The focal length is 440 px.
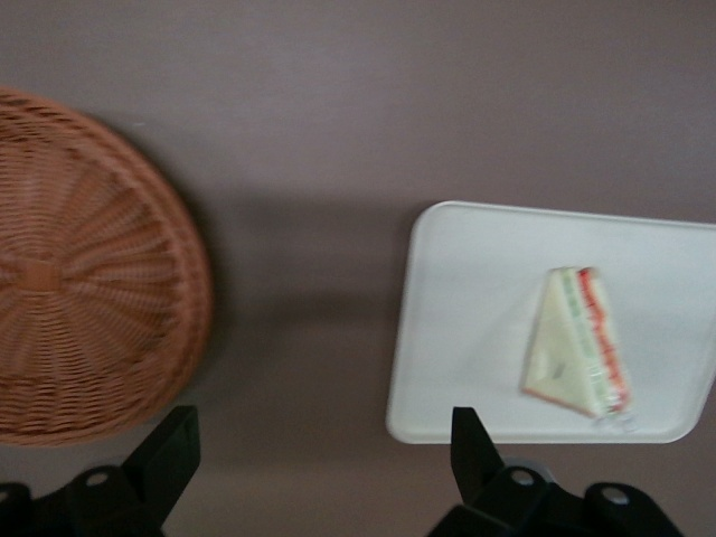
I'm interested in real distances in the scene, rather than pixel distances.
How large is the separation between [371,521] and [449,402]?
0.18 m

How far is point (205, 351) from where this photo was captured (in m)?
0.42

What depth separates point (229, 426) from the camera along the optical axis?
1.482 feet

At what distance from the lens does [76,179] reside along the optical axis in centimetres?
35.1

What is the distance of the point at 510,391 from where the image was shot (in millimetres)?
482

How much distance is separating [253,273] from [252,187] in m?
0.08

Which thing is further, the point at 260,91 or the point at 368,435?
the point at 368,435

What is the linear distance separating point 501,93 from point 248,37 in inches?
8.81

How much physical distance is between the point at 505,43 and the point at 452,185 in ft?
0.42

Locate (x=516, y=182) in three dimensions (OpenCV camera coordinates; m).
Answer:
(0.149, -0.088, 0.416)

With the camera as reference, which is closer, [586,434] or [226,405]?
[226,405]

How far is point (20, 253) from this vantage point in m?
0.36

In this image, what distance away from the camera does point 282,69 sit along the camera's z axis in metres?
0.36

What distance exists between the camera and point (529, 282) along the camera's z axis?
44.6cm

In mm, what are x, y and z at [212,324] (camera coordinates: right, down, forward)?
(-143, 49, 417)

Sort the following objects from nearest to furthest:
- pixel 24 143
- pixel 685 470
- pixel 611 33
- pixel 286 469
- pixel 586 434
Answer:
1. pixel 24 143
2. pixel 611 33
3. pixel 286 469
4. pixel 586 434
5. pixel 685 470

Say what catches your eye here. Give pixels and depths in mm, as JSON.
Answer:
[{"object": "sandwich", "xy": [576, 340], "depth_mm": 407}, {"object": "tray", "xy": [470, 324], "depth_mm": 452}, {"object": "basket", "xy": [77, 269], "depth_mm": 373}]

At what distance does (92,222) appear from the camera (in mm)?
362
